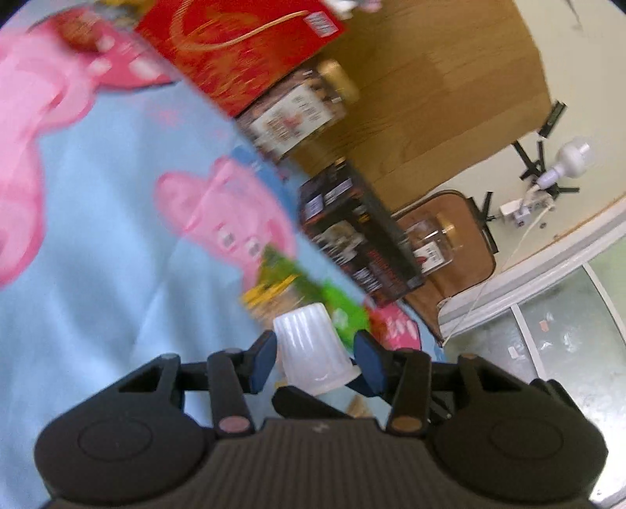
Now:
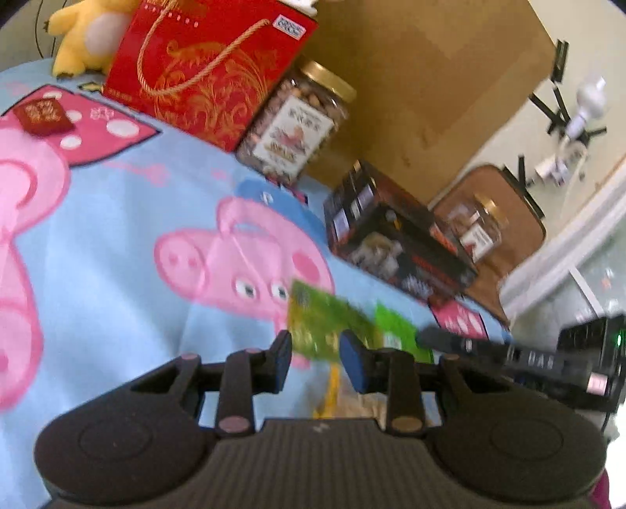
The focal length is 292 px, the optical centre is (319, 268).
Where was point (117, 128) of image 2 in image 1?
[140, 67]
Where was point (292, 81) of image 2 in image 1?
[307, 71]
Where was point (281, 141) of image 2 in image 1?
[279, 121]
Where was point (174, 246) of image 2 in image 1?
[173, 184]
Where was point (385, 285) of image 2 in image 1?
[339, 270]
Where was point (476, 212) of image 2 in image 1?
[435, 231]
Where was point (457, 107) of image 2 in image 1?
[443, 134]
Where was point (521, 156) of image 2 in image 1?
[490, 191]
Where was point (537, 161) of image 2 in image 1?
[503, 200]
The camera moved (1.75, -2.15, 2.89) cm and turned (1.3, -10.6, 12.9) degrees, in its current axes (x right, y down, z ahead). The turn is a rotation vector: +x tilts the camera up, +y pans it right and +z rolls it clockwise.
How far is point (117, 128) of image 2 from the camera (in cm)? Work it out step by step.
In image 1: (140, 67)
Lens distortion: too large to triangulate
Estimated depth ≈ 21.8 cm
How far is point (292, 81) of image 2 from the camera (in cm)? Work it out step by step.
In image 1: (307, 71)
Lens distortion: too large to triangulate
Estimated depth ≈ 27.6 cm
